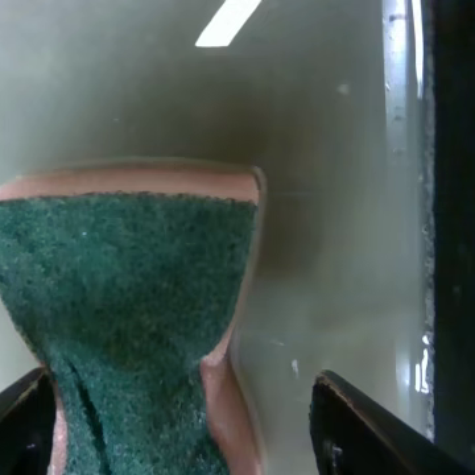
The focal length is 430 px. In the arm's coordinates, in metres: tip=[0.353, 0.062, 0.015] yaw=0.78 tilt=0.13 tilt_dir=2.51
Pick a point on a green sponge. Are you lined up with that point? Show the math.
Green sponge: at (119, 264)
Going straight down, the gripper lands at: (179, 392)
Error right in the picture ≈ -0.011 m
Error up in the picture ≈ 0.035 m
Picture right, in the arm's axes = (cos(yaw), sin(yaw)) = (cos(0.78), sin(0.78)) = (0.711, 0.703)
Picture up, in the arm's axes = (-sin(yaw), cos(yaw)) = (-0.703, 0.711)
Move = error right × picture right + error up × picture up = -0.011 × (0.711, 0.703) + 0.035 × (-0.703, 0.711) = (-0.032, 0.017) m
Target = tip + move = (0.353, 0.062) + (-0.032, 0.017) = (0.321, 0.079) m
Length of the move = √((-0.032)² + 0.017²) = 0.036 m
Lined up (within 0.02 m)? 0.036 ≥ 0.02, so no
